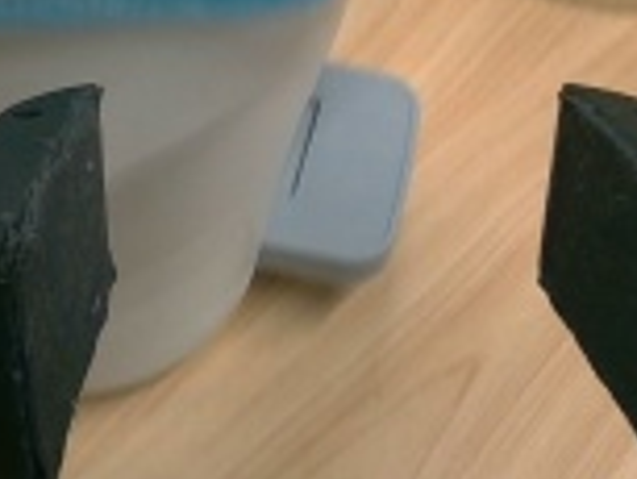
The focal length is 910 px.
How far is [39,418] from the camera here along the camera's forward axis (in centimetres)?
8.2

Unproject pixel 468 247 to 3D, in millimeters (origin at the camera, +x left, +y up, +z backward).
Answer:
(-43, -2, -266)

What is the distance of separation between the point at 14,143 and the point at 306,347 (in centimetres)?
15.4

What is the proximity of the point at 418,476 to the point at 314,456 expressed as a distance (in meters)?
0.025

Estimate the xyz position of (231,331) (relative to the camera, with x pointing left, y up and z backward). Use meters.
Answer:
(0.023, -0.024, -0.236)

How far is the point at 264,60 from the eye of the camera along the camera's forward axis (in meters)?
0.146

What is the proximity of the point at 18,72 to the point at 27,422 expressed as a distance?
0.064m

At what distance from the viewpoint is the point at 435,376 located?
238mm

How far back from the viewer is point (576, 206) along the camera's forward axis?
10.5cm

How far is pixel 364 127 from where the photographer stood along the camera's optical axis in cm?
24.5

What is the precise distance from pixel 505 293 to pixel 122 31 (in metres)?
0.167

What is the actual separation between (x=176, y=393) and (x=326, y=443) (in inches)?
1.51

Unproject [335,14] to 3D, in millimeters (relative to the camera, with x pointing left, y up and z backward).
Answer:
(-3, 41, -164)

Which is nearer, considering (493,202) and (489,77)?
(493,202)

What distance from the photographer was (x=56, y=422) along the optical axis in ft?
0.285

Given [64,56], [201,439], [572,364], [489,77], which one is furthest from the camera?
[489,77]

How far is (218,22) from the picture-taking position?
12.8 centimetres

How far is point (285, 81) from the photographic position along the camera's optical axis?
0.158 metres

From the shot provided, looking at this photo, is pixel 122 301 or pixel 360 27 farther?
pixel 360 27

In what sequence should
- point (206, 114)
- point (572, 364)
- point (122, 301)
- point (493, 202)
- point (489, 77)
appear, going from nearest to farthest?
point (206, 114) < point (122, 301) < point (572, 364) < point (493, 202) < point (489, 77)

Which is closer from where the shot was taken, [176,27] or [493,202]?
[176,27]

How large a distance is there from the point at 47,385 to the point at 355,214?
0.149 metres

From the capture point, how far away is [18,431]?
8.0cm
